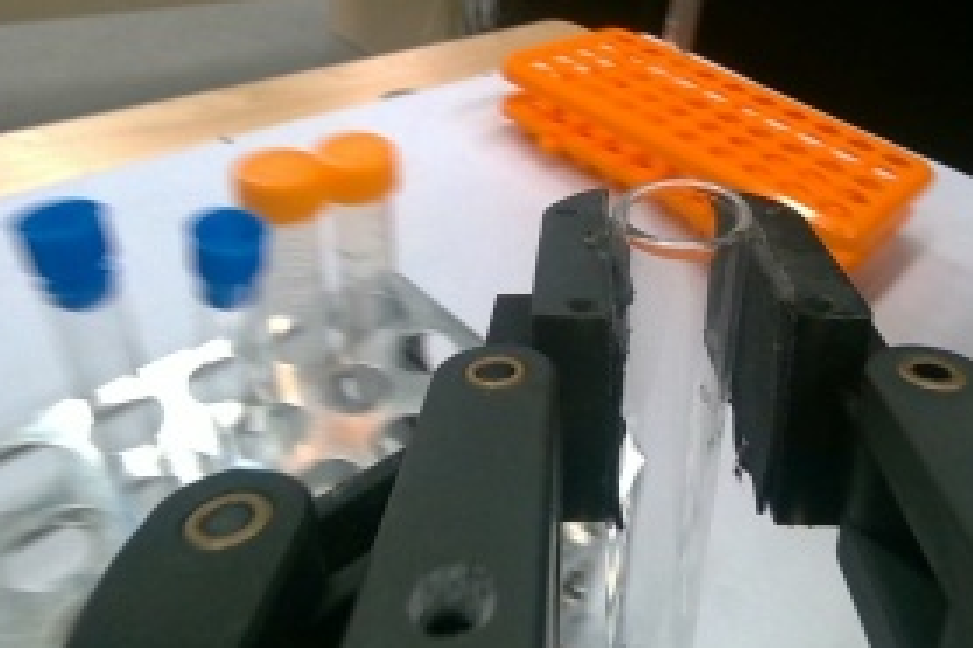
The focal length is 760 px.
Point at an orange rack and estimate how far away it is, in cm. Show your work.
Position in the image: (628, 106)
Opposite edges: (509, 57), (893, 227)
Apparent span = sqrt((893 - 509)**2 + (227 - 57)**2) = 420 px
Real span ~ 24.7 cm
Depth = focal length * real span / apparent span = 760 * 24.7 / 420 = 44.7 cm
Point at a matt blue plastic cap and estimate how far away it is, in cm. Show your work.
Position in the image: (229, 232)
Opposite edges: (227, 208), (227, 306)
Apparent span = 306 - 208 = 98 px
Real span ~ 2.2 cm
Depth = focal length * real span / apparent span = 760 * 2.2 / 98 = 17.1 cm
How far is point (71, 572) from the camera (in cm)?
14.7
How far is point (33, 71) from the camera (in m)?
1.563
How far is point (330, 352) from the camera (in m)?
0.208
